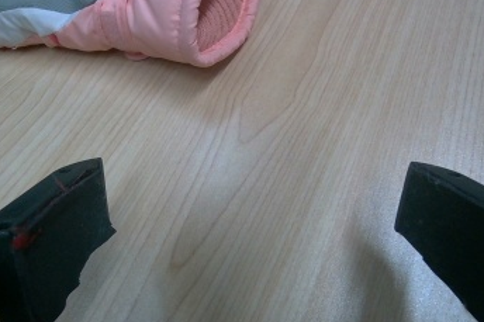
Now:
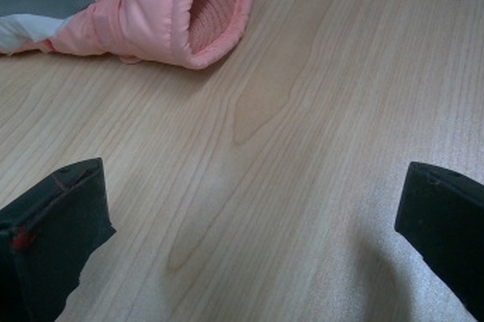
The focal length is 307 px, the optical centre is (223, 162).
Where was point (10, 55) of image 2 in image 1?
[14, 49]
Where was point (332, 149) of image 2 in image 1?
[337, 150]
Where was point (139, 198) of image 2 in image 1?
[143, 195]
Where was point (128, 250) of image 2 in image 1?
[131, 246]
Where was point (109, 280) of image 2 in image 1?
[111, 276]
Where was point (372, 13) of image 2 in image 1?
[378, 16]
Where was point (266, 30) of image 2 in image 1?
[272, 30]
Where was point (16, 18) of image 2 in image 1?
[22, 12]
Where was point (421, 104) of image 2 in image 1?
[426, 107]
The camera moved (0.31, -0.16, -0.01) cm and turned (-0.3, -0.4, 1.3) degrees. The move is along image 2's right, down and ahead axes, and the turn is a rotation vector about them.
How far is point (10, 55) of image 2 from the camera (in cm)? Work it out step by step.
In image 1: (14, 49)
Lens distortion: small
Corrected for the turn = (14, 49) rotated by (0.3, 0.4, -1.3) degrees = (14, 52)
Parallax in x = 14 - 10 = 4 px, too small to triangulate
Depth ≈ 20.0 cm
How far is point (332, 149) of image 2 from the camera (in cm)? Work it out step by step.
In image 1: (337, 150)
Lens distortion: small
Corrected for the turn = (337, 150) rotated by (0.3, 0.4, -1.3) degrees = (339, 146)
Parallax in x = 339 - 332 = 7 px, too small to triangulate
Depth ≈ 12.6 cm
